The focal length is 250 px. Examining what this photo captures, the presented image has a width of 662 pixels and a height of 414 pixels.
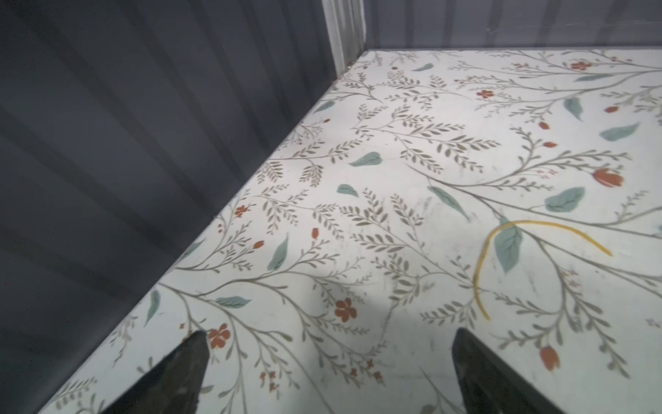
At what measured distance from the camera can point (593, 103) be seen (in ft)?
0.711

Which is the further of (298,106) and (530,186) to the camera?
(298,106)

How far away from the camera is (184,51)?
22.9cm

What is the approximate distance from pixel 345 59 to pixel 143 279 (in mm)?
414

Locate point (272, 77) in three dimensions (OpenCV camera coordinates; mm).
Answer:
(-76, -158, 318)

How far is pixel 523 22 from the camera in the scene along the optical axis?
1.015ft

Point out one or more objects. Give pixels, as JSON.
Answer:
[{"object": "thin yellow strand", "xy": [509, 224]}]

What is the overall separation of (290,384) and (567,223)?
199 millimetres

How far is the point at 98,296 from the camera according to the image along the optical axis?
0.221 metres

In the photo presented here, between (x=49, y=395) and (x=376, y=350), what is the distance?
0.248m

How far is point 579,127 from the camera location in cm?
20.5

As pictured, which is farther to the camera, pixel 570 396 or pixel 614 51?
pixel 614 51

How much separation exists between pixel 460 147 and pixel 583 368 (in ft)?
0.524

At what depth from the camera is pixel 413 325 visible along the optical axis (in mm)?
149

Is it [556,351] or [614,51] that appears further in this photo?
[614,51]

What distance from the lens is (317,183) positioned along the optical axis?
0.781 ft

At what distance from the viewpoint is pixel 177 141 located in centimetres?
24.3

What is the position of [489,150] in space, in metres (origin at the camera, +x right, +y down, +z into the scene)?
(0.136, -0.045, 0.213)
